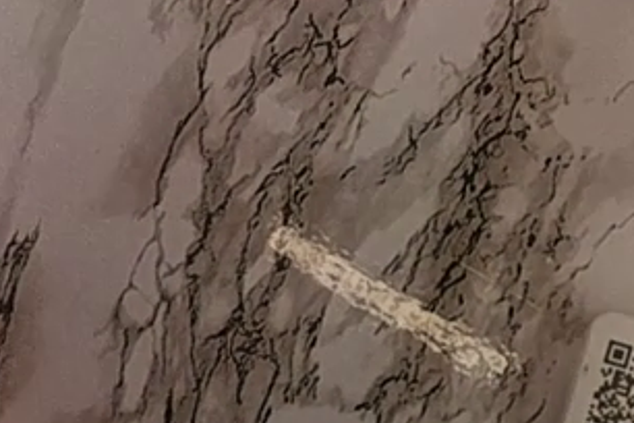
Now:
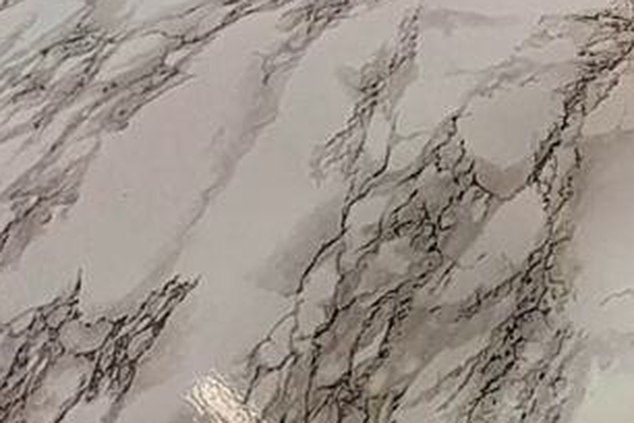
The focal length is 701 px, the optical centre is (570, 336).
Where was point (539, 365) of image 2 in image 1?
[525, 223]
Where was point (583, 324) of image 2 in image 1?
[587, 140]
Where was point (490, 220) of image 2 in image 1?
[412, 12]
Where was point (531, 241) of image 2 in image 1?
[483, 27]
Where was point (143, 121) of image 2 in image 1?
out of view
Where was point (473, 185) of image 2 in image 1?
out of view
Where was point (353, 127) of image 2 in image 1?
out of view
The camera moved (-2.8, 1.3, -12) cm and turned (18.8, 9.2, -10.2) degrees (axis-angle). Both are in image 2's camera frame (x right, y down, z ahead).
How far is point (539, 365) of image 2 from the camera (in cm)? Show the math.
Match in image 1: (525, 223)
Lens distortion: small
Corrected for the turn = (525, 223) rotated by (-18.8, -9.2, 10.2) degrees = (410, 438)
Parallax in x = 410 − 539 = -129 px
Pixels from centre = 410 − 570 = -160 px
Depth = (focal length × move right − pixels from centre × move ahead) ÷ parallax = (701 × (-2.8) − (-160) × (-12)) ÷ (-129) = (-1962.8 − 1920) ÷ (-129) = -3882.8 ÷ (-129) = 30.1 cm
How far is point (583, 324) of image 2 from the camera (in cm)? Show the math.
Match in image 1: (587, 140)
Lens distortion: small
Corrected for the turn = (587, 140) rotated by (-18.8, -9.2, 10.2) degrees = (488, 370)
Parallax in x = 488 − 583 = -95 px
Pixels from centre = 488 − 570 = -82 px
Depth = (focal length × move right − pixels from centre × move ahead) ÷ parallax = (701 × (-2.8) − (-82) × (-12)) ÷ (-95) = (-1962.8 − 984) ÷ (-95) = -2946.8 ÷ (-95) = 31.0 cm
